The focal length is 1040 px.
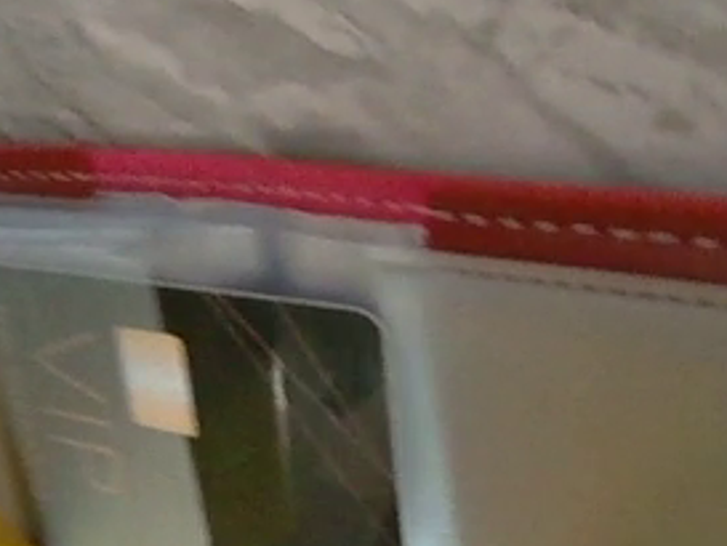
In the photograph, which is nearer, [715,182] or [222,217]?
[715,182]

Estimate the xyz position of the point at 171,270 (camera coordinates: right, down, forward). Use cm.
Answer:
(-1.9, 0.0, 10.4)

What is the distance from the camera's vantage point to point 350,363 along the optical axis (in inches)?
3.75

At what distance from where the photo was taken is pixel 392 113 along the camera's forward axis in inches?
3.58

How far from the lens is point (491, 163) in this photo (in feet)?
0.287

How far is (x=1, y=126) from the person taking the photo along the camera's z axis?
118 mm

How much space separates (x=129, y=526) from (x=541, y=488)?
0.172 feet

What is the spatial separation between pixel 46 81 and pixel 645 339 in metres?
0.069

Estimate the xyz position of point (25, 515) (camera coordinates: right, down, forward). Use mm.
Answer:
(-42, 30, 128)

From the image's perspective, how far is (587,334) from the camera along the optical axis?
8.3 cm

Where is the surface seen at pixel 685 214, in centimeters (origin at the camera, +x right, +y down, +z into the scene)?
(2.4, -0.4, 7.7)

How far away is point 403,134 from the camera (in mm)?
91

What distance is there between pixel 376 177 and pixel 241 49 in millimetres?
19

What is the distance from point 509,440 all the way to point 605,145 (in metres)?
0.026

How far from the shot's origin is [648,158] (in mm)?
80

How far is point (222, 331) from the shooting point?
4.03 inches

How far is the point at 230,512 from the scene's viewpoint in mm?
109

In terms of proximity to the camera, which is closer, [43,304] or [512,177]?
[512,177]

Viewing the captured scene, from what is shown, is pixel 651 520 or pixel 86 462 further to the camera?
pixel 86 462
